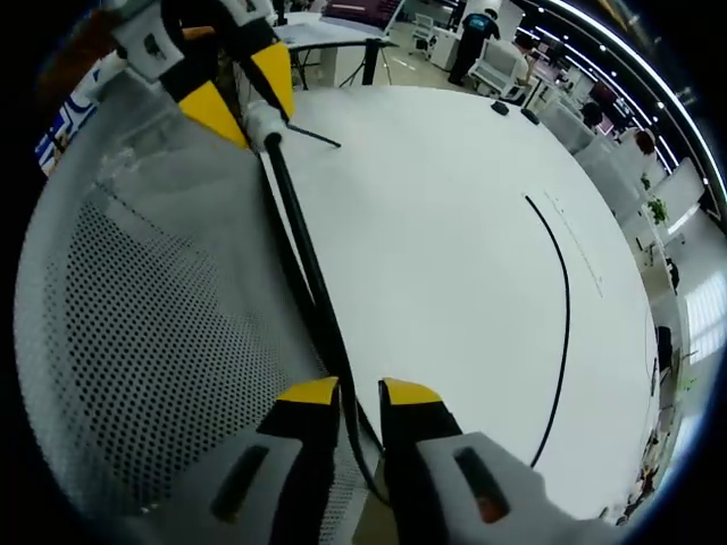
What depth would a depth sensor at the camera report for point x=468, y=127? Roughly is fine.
approx. 46 centimetres
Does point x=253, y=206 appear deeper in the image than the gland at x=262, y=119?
yes
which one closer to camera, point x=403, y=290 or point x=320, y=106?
point x=403, y=290
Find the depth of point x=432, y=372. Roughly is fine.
approx. 24 centimetres
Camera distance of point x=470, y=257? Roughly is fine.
approx. 31 centimetres
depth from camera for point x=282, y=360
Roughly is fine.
approx. 22 centimetres
